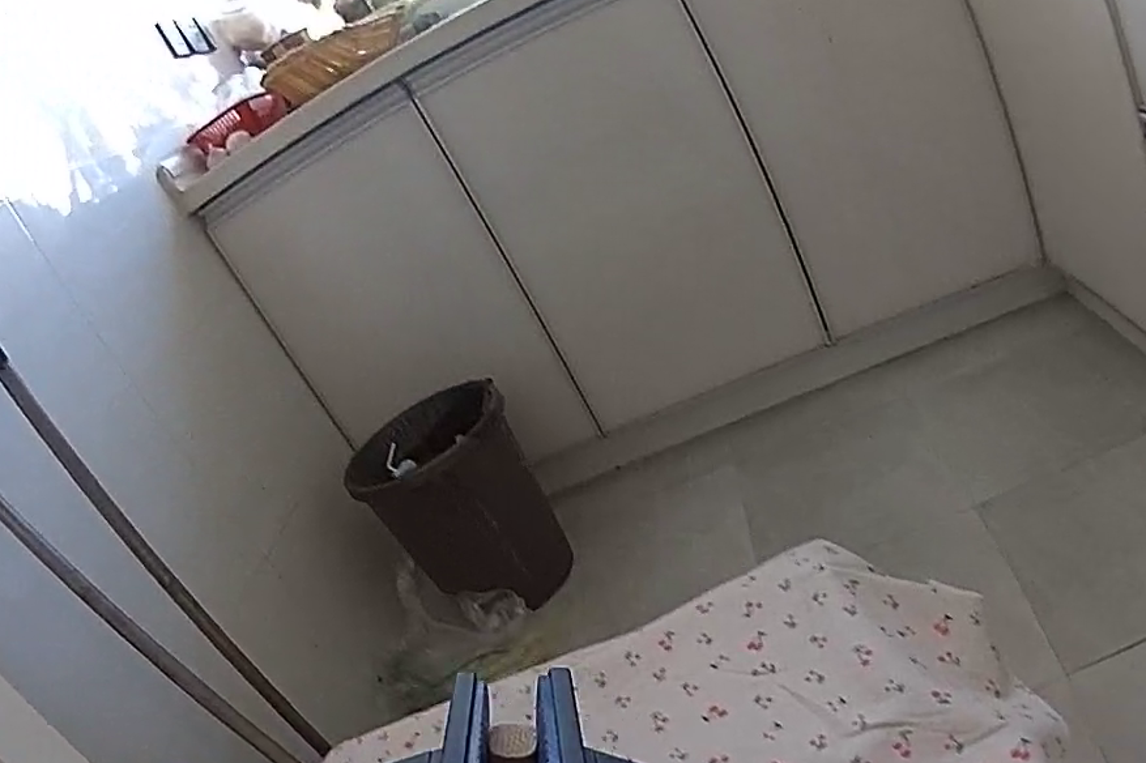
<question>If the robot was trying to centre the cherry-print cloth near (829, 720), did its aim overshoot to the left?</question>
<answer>yes</answer>
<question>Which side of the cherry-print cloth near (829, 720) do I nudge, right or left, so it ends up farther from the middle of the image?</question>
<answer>left</answer>
